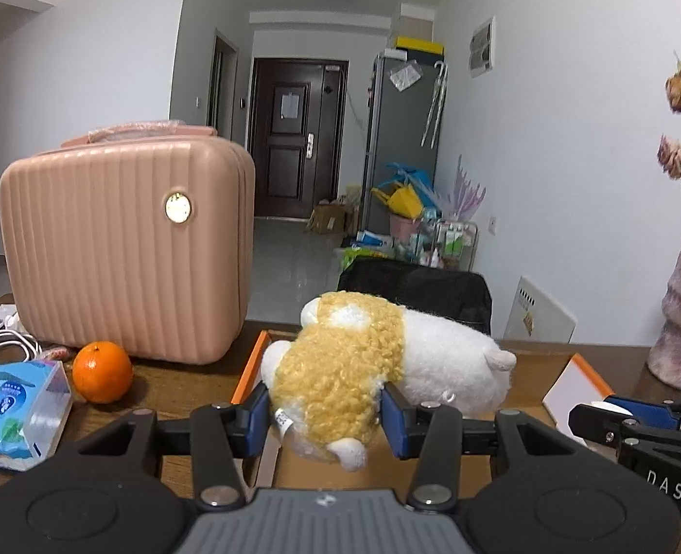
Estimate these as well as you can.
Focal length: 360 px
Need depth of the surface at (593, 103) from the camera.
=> 86 cm.
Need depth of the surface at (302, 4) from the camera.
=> 322 cm.
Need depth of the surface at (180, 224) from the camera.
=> 29 cm.
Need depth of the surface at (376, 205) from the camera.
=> 283 cm.
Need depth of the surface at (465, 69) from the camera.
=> 203 cm.
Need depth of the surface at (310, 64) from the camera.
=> 390 cm.
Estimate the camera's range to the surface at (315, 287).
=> 271 cm.
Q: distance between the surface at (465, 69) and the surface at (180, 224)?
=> 240 cm.
